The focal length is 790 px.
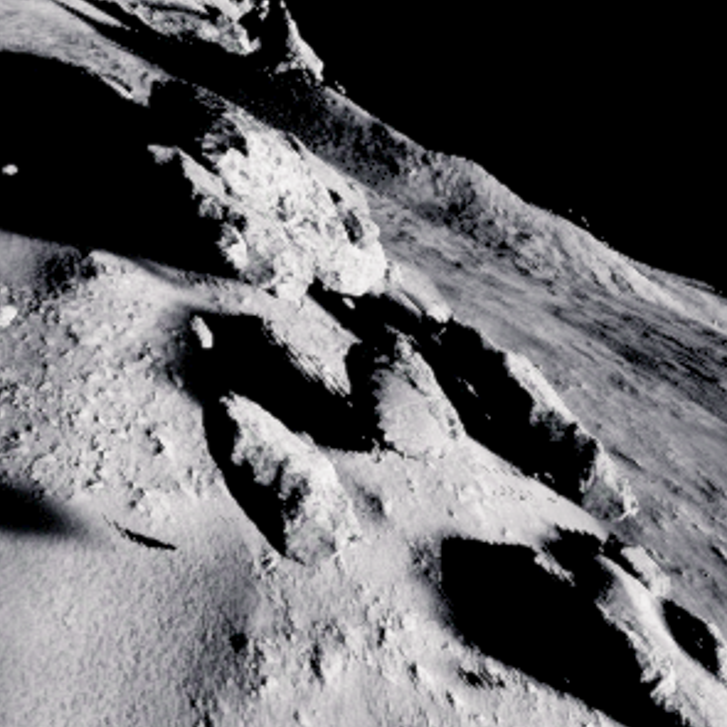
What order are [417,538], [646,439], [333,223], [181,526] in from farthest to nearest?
[646,439] → [333,223] → [417,538] → [181,526]

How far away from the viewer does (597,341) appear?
13.5 meters

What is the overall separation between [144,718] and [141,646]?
0.81 feet

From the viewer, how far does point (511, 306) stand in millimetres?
12764

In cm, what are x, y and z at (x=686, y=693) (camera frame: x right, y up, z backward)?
(135, -144, -367)

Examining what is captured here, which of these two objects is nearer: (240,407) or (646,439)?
(240,407)

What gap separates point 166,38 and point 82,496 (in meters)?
44.4

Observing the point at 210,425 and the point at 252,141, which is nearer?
the point at 210,425

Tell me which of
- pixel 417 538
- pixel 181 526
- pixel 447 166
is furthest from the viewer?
pixel 447 166

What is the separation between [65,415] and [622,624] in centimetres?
260

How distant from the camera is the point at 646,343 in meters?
15.6

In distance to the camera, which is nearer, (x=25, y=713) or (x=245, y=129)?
(x=25, y=713)

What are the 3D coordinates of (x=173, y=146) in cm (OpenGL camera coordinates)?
(-106, 119, -424)

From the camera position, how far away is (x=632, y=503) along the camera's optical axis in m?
6.04

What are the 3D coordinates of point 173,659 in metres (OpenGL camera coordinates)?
(-0.60, -0.93, -2.37)

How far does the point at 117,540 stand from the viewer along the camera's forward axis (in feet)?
8.67

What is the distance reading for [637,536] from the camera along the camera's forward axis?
5.80 meters

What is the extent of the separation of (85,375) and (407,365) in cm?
187

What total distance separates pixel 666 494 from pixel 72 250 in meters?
5.08

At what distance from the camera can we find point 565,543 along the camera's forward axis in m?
4.81

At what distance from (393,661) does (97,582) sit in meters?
1.17

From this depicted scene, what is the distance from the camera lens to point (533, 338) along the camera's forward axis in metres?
10.5

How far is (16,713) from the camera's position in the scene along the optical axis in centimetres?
193
